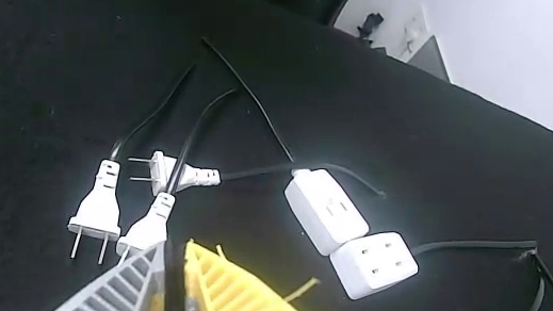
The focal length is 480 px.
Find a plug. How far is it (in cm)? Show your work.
Position in the image: (370, 263)
Edge pixels: (362, 237), (386, 287)
Size in pixels = √((386 − 362)² + (287 − 237)²) = 55 px
True size ≈ 2.9 cm
Distance from the camera = focal length × true size / size in pixels = 480 × 2.9 / 55 = 25.3 cm
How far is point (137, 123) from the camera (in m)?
0.290
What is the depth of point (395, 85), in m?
0.430
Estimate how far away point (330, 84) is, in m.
0.393
